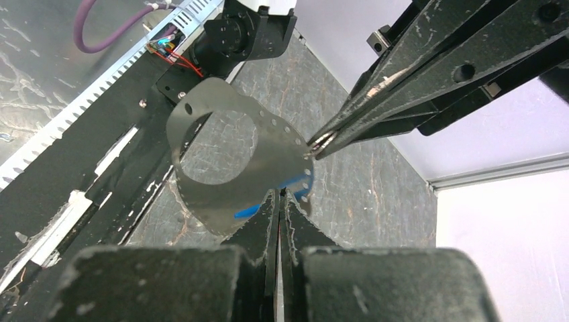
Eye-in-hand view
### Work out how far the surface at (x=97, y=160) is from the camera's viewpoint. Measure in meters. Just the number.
0.314

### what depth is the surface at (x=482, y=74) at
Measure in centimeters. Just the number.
12.8

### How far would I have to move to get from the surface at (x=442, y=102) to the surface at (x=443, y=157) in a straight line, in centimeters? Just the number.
79.1

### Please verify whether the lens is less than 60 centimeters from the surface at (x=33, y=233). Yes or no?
yes

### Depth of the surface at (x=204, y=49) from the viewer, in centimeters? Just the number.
39.3

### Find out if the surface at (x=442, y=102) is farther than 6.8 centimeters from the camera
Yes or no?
yes

